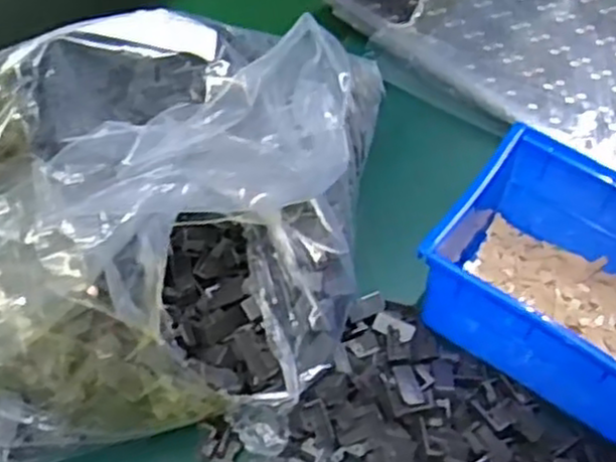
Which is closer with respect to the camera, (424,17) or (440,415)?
(440,415)

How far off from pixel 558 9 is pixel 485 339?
279 mm

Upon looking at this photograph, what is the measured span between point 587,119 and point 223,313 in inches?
10.55

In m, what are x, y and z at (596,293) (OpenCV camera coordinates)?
(0.158, 0.034, 0.417)

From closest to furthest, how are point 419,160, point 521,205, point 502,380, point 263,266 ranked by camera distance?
point 263,266 → point 502,380 → point 521,205 → point 419,160

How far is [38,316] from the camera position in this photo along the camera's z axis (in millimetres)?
316

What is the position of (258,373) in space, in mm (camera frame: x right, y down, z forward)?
(-22, 64, 353)

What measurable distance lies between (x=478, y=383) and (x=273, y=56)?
20.2cm

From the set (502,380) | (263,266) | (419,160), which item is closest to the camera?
(263,266)

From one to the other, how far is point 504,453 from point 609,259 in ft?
0.458

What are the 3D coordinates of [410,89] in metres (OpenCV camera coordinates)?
(0.067, -0.093, 0.503)

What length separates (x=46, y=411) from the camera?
33.2 cm

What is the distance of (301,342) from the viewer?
35.2 cm

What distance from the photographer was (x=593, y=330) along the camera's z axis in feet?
1.320

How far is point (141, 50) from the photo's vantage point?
0.336 meters

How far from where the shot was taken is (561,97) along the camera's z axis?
0.496m

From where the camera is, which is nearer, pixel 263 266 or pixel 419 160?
pixel 263 266

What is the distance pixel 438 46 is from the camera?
511 millimetres

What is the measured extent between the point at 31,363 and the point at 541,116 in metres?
0.329

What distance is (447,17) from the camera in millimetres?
537

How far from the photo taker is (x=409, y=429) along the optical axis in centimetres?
36.0

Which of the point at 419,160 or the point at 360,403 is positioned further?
the point at 419,160

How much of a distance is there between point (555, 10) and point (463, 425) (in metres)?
0.324
